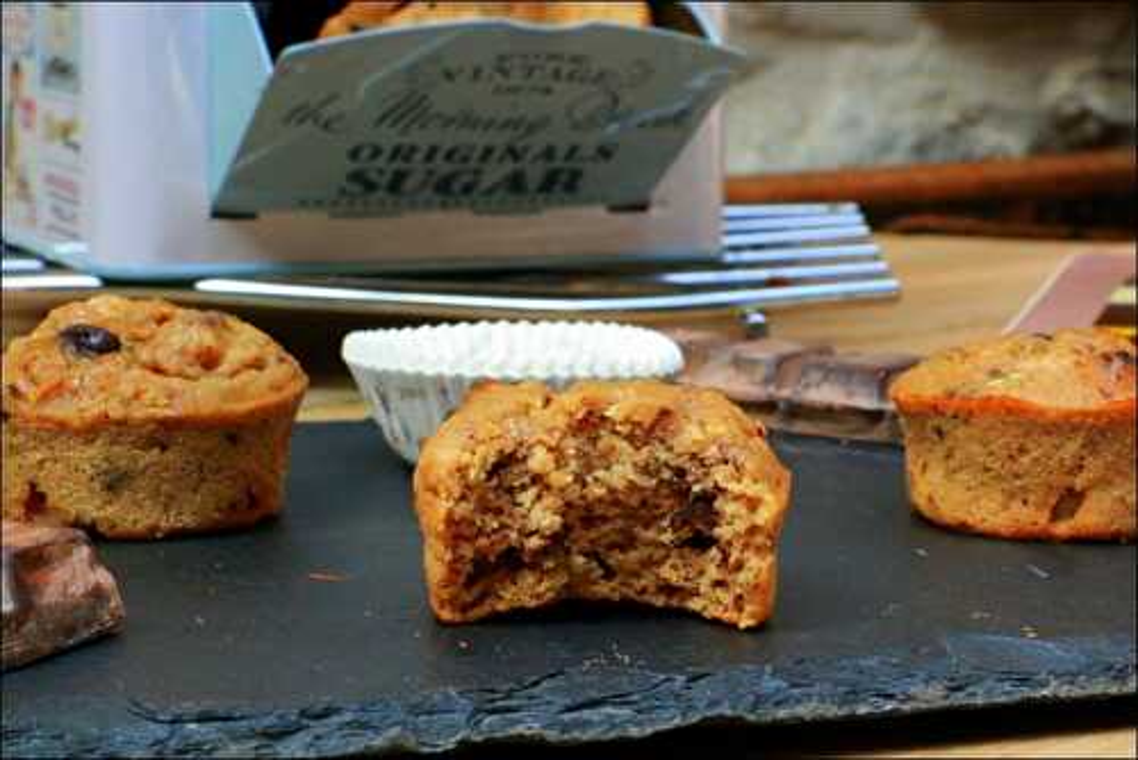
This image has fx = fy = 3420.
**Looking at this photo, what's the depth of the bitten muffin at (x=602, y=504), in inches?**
23 inches

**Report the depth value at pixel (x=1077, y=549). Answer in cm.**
66 centimetres

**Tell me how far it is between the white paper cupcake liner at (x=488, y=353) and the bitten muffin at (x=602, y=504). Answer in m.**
0.15 metres

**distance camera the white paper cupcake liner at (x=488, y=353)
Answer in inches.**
29 inches

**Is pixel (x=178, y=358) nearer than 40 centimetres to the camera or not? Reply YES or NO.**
NO

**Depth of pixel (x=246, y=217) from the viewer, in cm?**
83 centimetres

